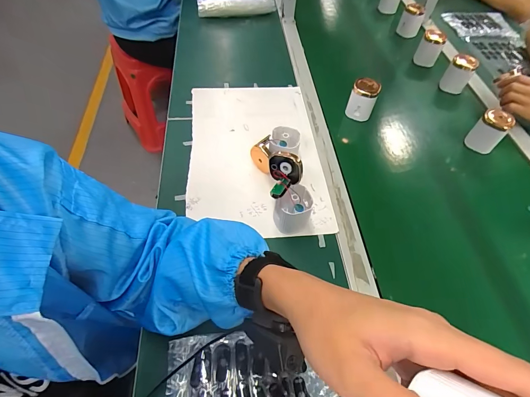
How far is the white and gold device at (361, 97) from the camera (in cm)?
68.1
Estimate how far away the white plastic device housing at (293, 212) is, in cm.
49.2
